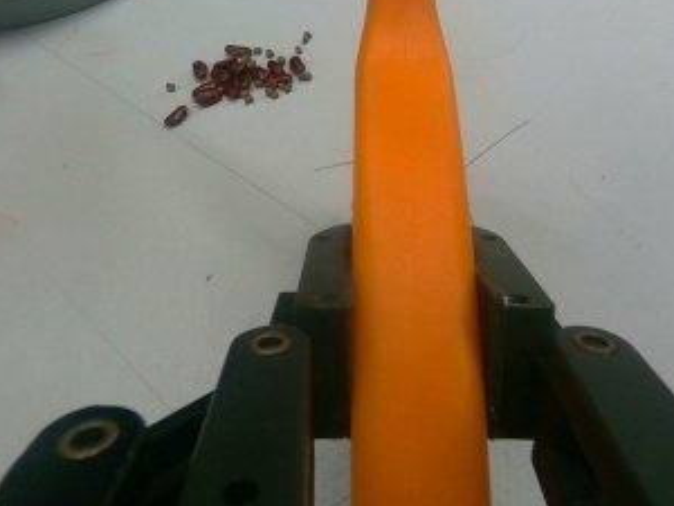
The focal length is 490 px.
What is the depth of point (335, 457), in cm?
16.2
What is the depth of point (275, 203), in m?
0.226
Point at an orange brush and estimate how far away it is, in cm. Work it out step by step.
Pixel: (407, 194)
Endpoints: (352, 240), (471, 237)
Size in pixels = √((471 - 352)² + (240 - 237)²) = 119 px
Physical size ≈ 2.2 cm
Distance from the camera = focal length × physical size / size in pixels = 490 × 2.2 / 119 = 9.1 cm
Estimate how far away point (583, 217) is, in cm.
20.6
